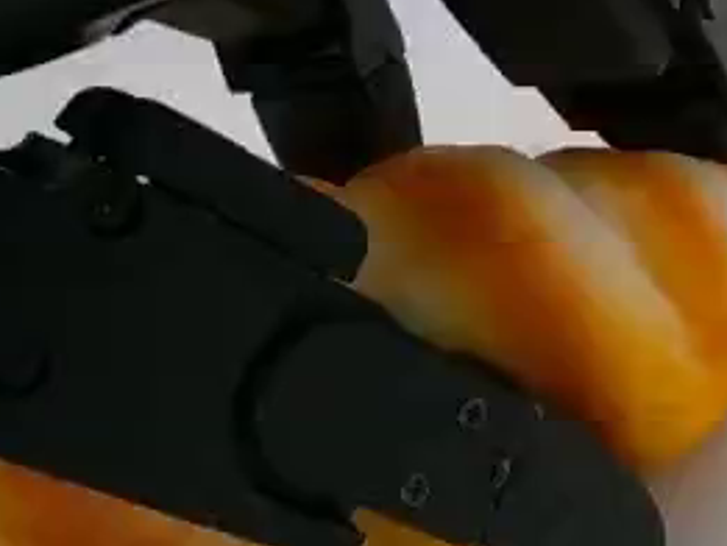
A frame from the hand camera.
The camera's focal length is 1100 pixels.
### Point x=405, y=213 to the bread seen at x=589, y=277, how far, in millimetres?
21 millimetres

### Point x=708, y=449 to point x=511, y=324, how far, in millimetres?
34 millimetres

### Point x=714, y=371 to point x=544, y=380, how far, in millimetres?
22 millimetres

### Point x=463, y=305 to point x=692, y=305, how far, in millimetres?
28 millimetres

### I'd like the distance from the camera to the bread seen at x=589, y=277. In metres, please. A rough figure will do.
0.12 metres

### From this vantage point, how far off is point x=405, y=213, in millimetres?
120 millimetres

